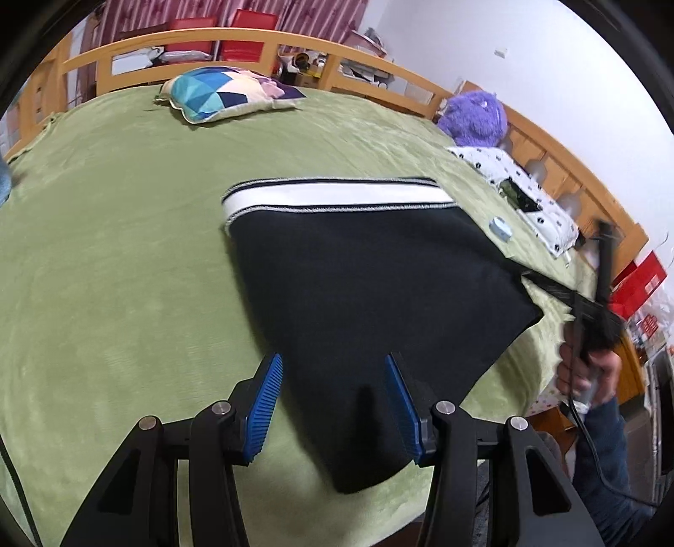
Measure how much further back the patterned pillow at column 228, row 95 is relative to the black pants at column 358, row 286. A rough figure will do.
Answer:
The patterned pillow at column 228, row 95 sits 213 mm further back.
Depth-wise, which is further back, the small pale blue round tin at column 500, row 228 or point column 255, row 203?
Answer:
It's the small pale blue round tin at column 500, row 228.
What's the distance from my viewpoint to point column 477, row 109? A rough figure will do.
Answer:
Approximately 918 mm.
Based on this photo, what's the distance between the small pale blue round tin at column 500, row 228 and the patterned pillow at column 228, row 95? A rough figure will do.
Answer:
I get 704 mm.
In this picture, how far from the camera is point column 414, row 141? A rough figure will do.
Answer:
Somewhere near 796 mm.
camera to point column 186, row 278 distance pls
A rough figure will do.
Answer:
I'd say 216 mm.
